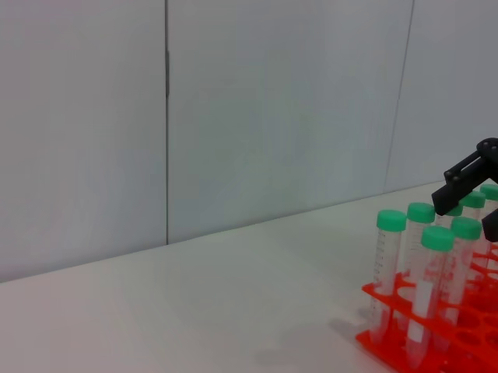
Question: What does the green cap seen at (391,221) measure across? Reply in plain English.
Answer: The physical width of the green cap seen at (391,221) comes out to 2 cm.

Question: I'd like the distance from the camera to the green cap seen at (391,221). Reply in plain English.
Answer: Measured from the camera, the green cap seen at (391,221) is 35 cm away.

